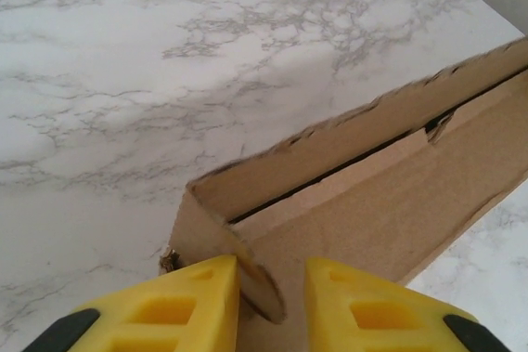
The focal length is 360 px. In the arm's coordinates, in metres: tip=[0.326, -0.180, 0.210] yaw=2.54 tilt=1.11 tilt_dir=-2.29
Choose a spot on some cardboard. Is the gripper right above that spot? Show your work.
Cardboard: pixel (375, 189)
Where the gripper would land: (273, 275)
Gap right in the image ≈ 0.052 m
Gap up in the image ≈ 0.049 m
Image right, in the arm's axes = (cos(yaw), sin(yaw)) = (cos(2.54), sin(2.54)) = (-0.824, 0.566)
Image up, in the arm's axes = (-sin(yaw), cos(yaw)) = (-0.566, -0.824)
Move = gap right · image right + gap up · image up = 0.052 · (-0.824, 0.566) + 0.049 · (-0.566, -0.824) = (-0.071, -0.011) m
Target = tip + move = (0.326, -0.180) + (-0.071, -0.011) = (0.255, -0.191) m
Length of the move = √((-0.071)² + (-0.011)²) = 0.072 m
Lined up (within 0.02 m)? 0.072 ≥ 0.02, so no
